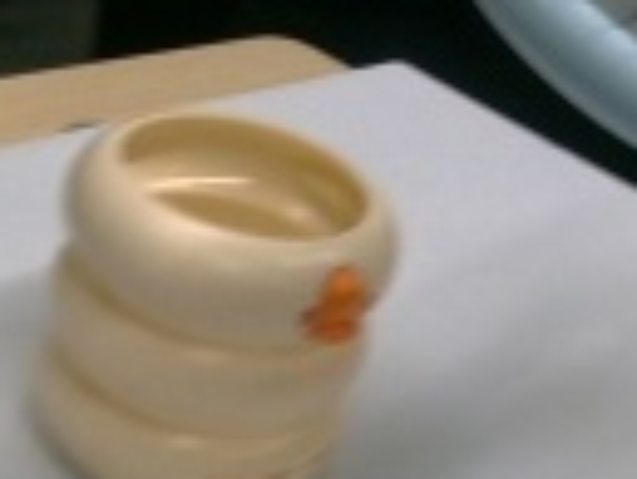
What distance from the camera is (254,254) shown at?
29.0 centimetres

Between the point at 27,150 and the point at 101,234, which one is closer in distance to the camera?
the point at 101,234

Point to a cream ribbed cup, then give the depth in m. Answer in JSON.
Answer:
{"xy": [214, 313], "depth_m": 0.293}

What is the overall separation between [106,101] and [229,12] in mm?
1199

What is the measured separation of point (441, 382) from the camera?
0.435 metres

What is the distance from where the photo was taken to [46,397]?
1.116 feet

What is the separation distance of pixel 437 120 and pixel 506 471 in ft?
1.047

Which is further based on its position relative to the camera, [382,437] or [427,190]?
[427,190]

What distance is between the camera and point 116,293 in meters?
0.302

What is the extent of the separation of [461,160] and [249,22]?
1.184 meters

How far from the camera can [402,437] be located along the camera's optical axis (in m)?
0.400

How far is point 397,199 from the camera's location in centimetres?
56.7

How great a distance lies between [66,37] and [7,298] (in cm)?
197.6

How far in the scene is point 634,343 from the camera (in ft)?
1.655

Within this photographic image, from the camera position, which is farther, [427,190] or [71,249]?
[427,190]

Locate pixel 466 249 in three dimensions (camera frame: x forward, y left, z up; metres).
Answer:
(0.540, -0.074, -0.005)

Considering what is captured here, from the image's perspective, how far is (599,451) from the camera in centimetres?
42.6

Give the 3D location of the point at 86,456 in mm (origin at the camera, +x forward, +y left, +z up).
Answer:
(330, 71, -66)
